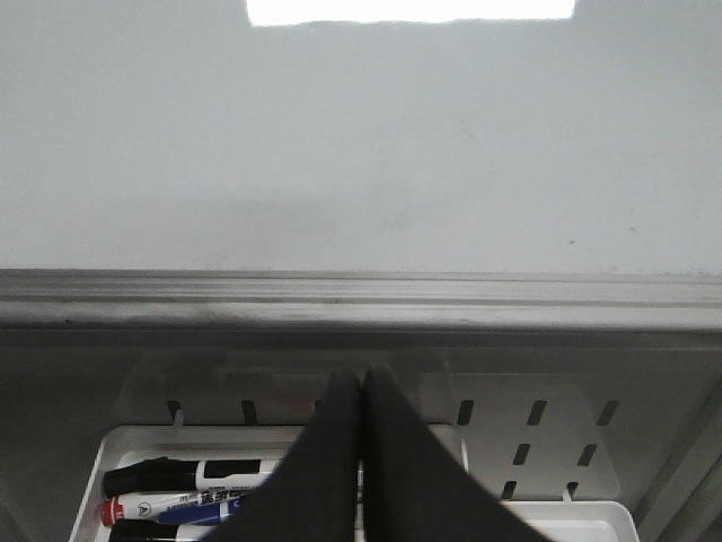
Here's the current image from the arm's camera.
The point at (674, 286) has a depth from the camera of eight inches.
The point at (280, 496) has a depth from the camera of three inches.
The point at (194, 183) has a depth from the camera of eight inches.
The point at (429, 69) has a depth from the camera of eight inches.
The point at (187, 315) has a depth from the camera of eight inches.
The point at (21, 386) has a depth from the camera of eleven inches.
The distance from the point at (219, 98) to the point at (187, 315) is three inches.
